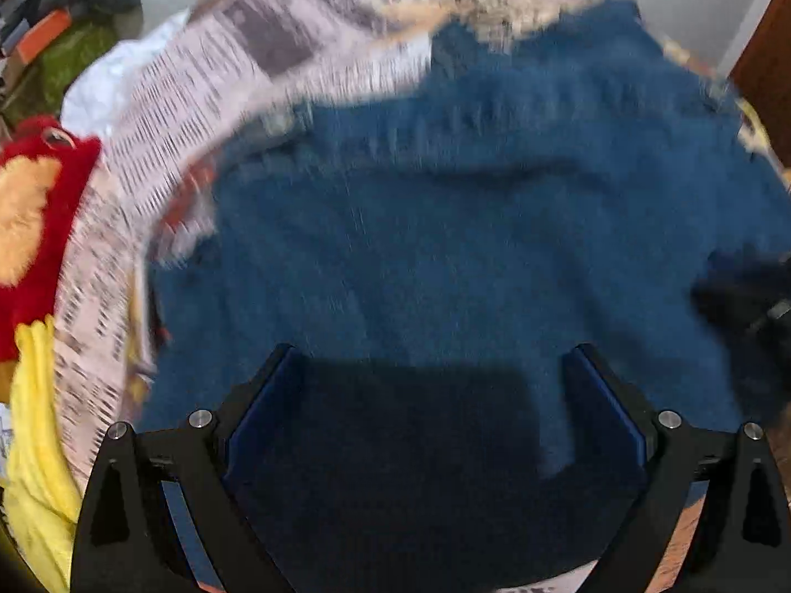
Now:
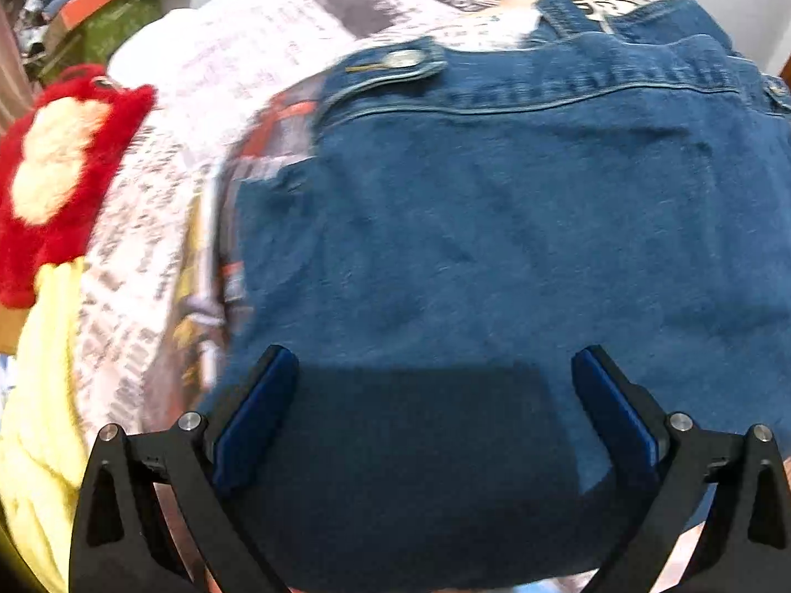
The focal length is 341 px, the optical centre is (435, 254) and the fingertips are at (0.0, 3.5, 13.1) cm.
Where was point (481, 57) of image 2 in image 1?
[356, 111]
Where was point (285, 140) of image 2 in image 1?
[198, 209]
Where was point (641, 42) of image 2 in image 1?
[541, 65]
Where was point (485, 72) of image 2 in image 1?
[359, 126]
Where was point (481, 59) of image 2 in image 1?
[357, 113]
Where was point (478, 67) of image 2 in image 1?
[351, 123]
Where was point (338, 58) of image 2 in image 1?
[243, 113]
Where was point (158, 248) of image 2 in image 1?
[110, 312]
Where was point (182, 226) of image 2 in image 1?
[126, 293]
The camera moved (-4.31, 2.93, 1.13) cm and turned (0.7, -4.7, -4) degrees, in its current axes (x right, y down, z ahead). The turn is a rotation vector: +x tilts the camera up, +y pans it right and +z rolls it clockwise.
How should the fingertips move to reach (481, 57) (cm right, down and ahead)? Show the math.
In image 1: (356, 111)
Lens distortion: too large to triangulate
Estimated depth: about 14.4 cm
Right of the camera: about 2.2 cm
Down from the camera: about -9.5 cm
From the fingertips = (right, down, depth) - fingertips = (2.2, -9.5, 14.4) - (0.0, 3.5, 13.1) = (2.2, -13.0, 1.3) cm
Between the fingers? no
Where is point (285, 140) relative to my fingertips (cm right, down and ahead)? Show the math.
In image 1: (198, 209)
Lens distortion: large, but it mostly cancels out here
Without the rotation = (198, 209) rotated by (-0.7, 4.7, 4) degrees = (241, 201)
Shift in y = 201 - 140 = 61 px
Pixels from centre = 201 - 254 = -53 px
Depth = (focal length * move down - pixels from centre * move ahead) / shift = (341 * 2.93 - (-53) * 1.13) / 61 = (999.13 - (-59.89)) / 61 = 1059.02 / 61 = 17.4 cm
Right of the camera: about -8.6 cm
Down from the camera: about -6.5 cm
From the fingertips = (right, down, depth) - fingertips = (-8.6, -6.5, 17.4) - (0.0, 3.5, 13.1) = (-8.6, -10.0, 4.3) cm
Between the fingers? no
